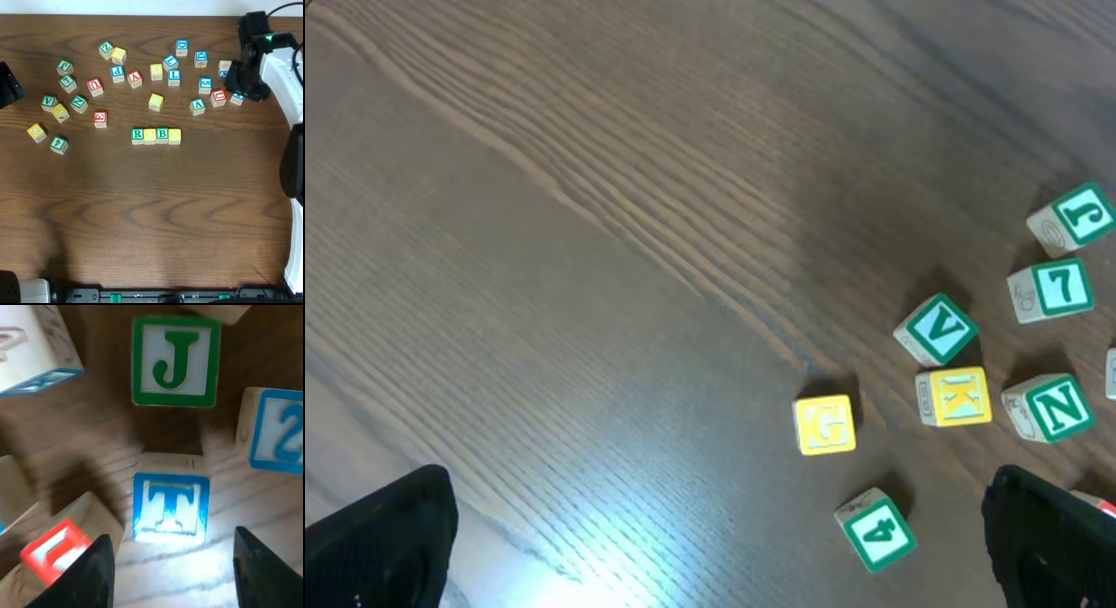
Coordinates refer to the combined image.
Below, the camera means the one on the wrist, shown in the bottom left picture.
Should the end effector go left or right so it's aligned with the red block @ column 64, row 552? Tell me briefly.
Measured against the claw, the red block @ column 64, row 552 lies left.
